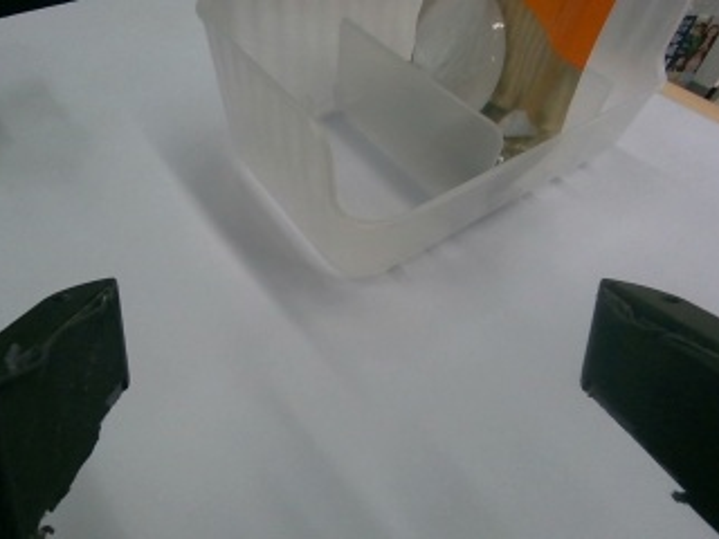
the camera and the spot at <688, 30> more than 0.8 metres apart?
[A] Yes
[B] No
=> [A]
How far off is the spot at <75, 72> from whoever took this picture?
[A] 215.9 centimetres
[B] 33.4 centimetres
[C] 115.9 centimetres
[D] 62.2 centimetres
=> [B]
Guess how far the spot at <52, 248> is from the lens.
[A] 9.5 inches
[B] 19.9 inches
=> [A]
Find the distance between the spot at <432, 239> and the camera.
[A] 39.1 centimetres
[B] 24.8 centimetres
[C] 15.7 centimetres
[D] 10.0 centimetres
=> [B]
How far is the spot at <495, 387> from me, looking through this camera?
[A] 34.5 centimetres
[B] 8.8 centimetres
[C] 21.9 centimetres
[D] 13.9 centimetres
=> [C]
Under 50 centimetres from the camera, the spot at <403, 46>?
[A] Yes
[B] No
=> [A]
